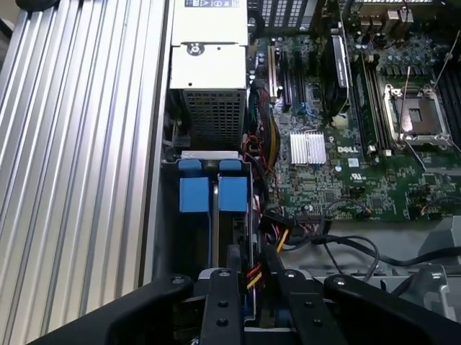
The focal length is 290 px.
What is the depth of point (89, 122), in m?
0.414
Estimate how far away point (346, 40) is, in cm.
42.8
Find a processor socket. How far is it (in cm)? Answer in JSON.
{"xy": [423, 123], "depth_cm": 38.6}
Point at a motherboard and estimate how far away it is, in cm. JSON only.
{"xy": [396, 181], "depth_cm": 36.4}
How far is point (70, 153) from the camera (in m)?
0.397
